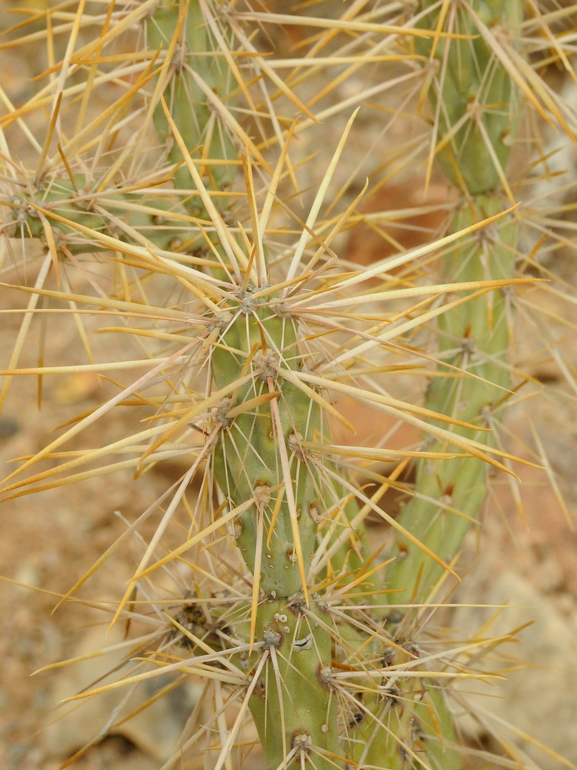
What is the maximum extent of the branching cactus segment near column 267, row 447? Tell me briefly.
around 60 millimetres

Determine the physical width of the branching cactus segment near column 267, row 447. Answer in a sentence.
I'd say 20 millimetres.

Can you tell how far the branching cactus segment near column 267, row 447 is from the camera? Tell me briefly.
Close to 225 millimetres.

